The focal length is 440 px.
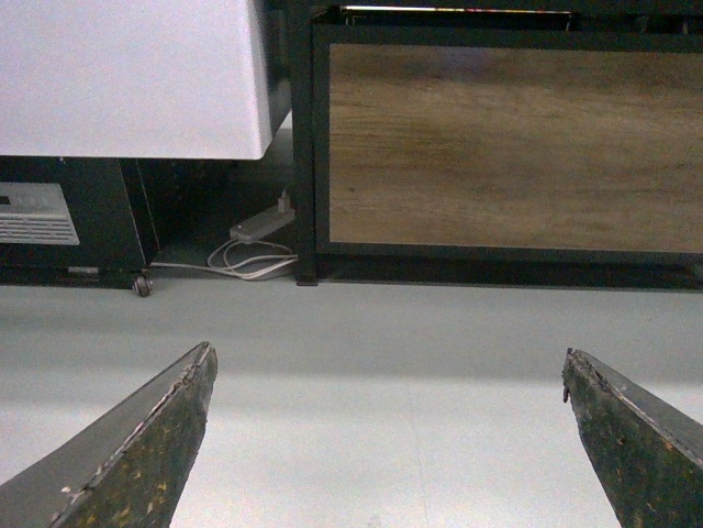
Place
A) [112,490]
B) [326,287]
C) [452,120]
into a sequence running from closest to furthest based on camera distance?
[112,490] < [452,120] < [326,287]

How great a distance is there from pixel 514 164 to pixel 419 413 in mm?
511

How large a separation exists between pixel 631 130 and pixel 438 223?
398 millimetres

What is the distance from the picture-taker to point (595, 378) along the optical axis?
0.287 ft

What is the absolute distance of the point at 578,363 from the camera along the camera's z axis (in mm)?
93

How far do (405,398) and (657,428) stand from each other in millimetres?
771

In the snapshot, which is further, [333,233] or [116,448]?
[333,233]

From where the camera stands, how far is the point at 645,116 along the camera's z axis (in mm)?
811

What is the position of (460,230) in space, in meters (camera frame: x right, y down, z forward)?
(0.235, -0.082, 0.939)

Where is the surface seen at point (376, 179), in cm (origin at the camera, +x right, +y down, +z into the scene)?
(5.1, -18.0, 88.7)

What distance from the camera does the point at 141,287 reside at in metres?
1.010

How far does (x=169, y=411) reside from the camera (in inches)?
3.06

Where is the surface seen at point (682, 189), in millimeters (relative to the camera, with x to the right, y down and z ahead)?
(672, -160, 880)

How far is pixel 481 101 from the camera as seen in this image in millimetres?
804

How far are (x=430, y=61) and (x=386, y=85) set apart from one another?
0.087 metres

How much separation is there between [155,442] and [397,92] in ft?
2.682

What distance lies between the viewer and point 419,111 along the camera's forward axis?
81.7cm

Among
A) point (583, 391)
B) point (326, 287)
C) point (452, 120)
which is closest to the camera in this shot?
point (583, 391)

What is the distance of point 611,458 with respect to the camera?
0.275 ft

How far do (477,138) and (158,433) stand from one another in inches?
33.77

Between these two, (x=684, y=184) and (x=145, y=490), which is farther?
(x=684, y=184)

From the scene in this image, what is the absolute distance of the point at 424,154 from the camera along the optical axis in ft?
2.812

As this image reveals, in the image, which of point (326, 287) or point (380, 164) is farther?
point (326, 287)
